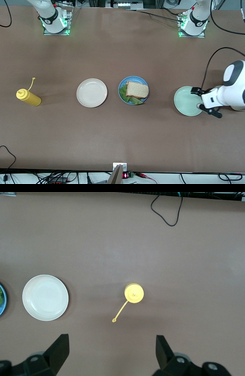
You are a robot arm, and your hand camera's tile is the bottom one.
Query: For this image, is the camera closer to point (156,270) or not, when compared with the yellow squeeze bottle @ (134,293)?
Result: Nope.
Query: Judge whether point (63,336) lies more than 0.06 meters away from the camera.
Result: Yep.
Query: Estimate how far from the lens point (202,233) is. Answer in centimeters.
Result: About 62.6 centimeters.
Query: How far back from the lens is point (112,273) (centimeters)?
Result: About 64.0 centimeters.
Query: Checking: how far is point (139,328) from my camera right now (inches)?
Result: About 25.8 inches.
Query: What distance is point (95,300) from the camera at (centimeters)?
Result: About 64.8 centimeters.
